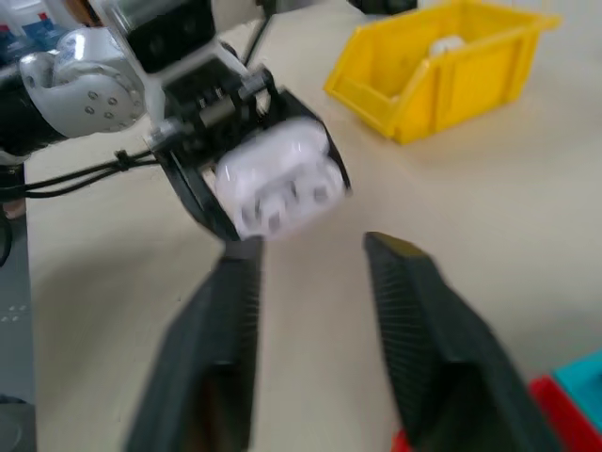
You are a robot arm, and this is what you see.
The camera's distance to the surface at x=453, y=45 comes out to 38.4 cm.
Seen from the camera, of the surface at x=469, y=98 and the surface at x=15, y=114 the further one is the surface at x=469, y=98.
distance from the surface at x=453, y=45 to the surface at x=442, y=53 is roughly 11.1 cm
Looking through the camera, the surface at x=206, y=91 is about 19.4 cm away.
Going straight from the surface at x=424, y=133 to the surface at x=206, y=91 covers 22.8 cm.
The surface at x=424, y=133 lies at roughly 34.7 cm from the camera.
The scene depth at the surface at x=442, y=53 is 29.6 cm.
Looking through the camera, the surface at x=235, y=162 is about 16.1 cm away.
